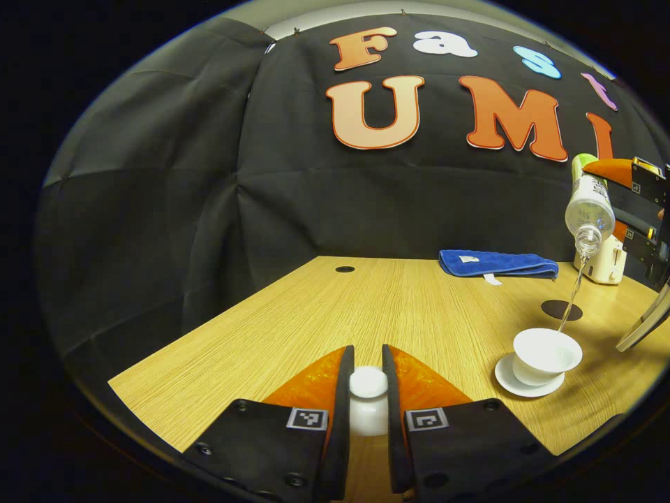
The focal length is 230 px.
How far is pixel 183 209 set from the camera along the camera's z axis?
48.8 cm

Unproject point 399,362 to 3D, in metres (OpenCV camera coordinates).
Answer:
(0.036, 0.074, 0.113)

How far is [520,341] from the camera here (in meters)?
0.149

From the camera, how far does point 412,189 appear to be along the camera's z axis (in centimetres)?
60.7

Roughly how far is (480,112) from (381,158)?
14.41 inches

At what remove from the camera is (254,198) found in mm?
692

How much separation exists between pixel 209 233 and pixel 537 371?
0.744 meters

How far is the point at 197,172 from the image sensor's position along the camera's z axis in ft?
1.664

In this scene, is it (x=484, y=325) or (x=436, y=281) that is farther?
(x=436, y=281)

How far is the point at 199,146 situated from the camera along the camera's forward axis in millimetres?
486

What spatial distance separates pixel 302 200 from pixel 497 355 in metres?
0.676

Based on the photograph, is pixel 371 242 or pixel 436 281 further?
pixel 371 242

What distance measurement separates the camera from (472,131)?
471 mm

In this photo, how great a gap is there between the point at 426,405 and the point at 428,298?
1.244ft

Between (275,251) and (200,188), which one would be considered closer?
(200,188)

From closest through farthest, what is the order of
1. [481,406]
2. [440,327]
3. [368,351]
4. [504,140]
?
1. [481,406]
2. [368,351]
3. [440,327]
4. [504,140]

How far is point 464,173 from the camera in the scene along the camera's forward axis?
531 mm

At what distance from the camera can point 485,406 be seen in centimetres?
5.1

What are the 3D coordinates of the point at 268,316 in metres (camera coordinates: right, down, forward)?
(-0.119, 0.126, 0.364)

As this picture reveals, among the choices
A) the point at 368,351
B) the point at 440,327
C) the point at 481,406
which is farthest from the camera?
the point at 440,327

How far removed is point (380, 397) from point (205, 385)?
216 mm

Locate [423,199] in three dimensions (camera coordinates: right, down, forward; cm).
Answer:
(25.6, -17.7, 60.5)

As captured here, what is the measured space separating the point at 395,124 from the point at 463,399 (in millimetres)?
717
